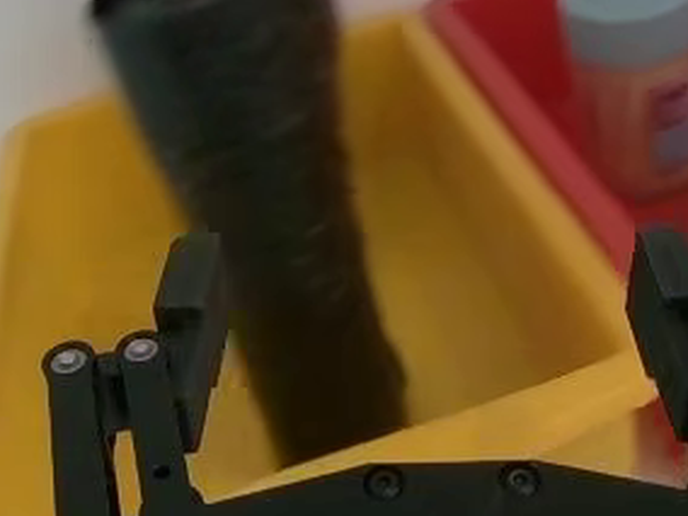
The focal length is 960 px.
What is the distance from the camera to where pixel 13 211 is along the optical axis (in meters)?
0.352

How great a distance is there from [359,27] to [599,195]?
16.2cm

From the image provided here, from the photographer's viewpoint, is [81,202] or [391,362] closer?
[391,362]

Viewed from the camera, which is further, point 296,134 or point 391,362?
point 391,362

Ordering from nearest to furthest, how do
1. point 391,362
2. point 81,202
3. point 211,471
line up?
point 391,362
point 211,471
point 81,202

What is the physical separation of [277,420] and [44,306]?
0.115 meters

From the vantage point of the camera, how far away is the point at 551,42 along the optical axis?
0.412 metres

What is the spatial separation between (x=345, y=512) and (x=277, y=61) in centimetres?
11.8

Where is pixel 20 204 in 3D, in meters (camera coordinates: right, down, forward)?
(-0.121, -0.021, 0.365)

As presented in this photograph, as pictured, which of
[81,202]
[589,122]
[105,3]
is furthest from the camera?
[81,202]

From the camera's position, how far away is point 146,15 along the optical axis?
0.199 meters

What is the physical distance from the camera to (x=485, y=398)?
1.027 ft

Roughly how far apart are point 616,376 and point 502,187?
0.091m

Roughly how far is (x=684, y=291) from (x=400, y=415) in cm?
14.6

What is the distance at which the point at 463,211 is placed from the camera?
0.374 meters

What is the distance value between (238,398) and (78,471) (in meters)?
0.201

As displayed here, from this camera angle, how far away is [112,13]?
20.9 centimetres

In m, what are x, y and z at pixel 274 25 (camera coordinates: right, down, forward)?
(-0.015, -0.051, 0.206)

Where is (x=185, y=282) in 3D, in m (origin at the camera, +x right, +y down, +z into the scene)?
(-0.027, 0.004, 0.167)

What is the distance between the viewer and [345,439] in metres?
0.280

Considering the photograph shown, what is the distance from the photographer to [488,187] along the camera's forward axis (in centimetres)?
31.5

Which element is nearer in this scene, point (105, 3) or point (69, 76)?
point (105, 3)

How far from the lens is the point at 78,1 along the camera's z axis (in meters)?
0.369
